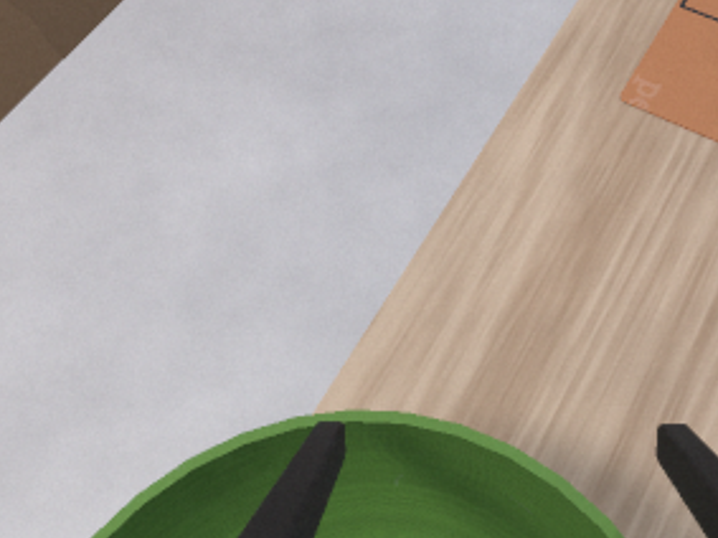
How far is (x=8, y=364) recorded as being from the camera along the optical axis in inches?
10.61

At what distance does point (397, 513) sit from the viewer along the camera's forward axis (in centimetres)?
20.0

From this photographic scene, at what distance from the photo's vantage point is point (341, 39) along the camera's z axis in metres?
0.311

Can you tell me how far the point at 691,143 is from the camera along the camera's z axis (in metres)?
0.257

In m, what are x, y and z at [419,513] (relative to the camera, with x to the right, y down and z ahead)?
(0.018, 0.071, 0.198)

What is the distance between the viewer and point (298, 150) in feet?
0.949

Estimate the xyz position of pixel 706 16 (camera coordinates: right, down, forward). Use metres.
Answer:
(0.149, -0.108, 0.281)

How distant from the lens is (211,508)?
0.190 metres

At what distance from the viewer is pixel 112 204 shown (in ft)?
0.961

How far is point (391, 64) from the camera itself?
0.301m

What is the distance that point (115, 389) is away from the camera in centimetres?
25.8
